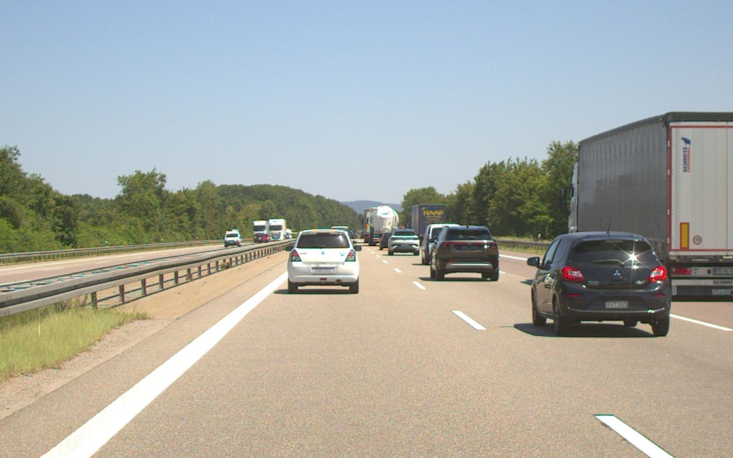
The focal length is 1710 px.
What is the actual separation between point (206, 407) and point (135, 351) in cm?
700

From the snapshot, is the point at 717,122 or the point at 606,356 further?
the point at 717,122

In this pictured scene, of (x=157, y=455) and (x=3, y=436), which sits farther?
(x=3, y=436)

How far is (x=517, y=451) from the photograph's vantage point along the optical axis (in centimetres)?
1162

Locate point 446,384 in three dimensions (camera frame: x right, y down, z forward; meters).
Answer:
(0.78, 1.52, 16.81)

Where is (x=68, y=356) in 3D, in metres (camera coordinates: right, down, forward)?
(-3.36, 1.44, 19.22)

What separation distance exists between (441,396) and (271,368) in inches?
135

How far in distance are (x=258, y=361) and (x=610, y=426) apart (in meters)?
6.86

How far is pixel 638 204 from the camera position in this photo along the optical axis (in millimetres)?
41638

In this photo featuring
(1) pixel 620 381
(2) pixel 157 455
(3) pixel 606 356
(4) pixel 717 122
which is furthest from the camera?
(4) pixel 717 122

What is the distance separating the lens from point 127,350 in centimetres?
2130

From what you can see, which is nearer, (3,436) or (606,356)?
(3,436)

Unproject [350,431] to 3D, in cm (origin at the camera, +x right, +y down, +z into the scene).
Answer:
(-12, 152, 1283)

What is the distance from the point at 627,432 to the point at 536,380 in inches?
175

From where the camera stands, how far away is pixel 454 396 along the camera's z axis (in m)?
15.7

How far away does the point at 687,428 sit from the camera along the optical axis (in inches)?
522

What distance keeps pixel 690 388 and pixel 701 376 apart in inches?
57.2

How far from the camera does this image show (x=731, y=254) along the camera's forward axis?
35.1 metres

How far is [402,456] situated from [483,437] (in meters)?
1.19

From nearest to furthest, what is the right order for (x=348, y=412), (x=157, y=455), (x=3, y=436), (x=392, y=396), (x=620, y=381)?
(x=157, y=455)
(x=3, y=436)
(x=348, y=412)
(x=392, y=396)
(x=620, y=381)

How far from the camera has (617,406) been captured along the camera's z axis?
14785 mm

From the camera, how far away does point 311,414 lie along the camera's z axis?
13983 mm

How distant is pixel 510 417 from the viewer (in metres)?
13.8
